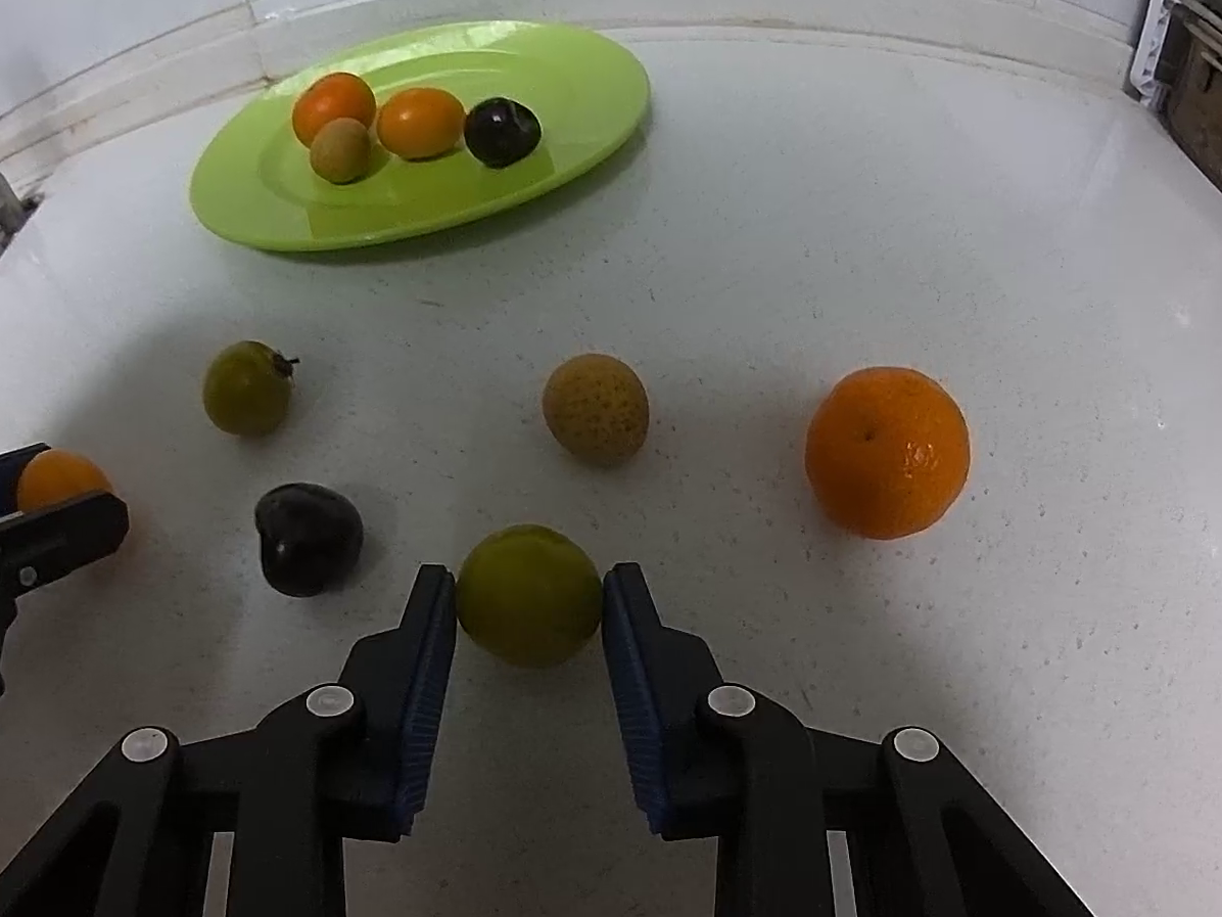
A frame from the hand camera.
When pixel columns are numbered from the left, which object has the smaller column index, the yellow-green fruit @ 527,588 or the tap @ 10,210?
the tap
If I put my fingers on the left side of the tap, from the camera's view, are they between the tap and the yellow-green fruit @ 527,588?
no
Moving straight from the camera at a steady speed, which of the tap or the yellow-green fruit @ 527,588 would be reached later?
the tap
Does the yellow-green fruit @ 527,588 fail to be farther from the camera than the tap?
yes
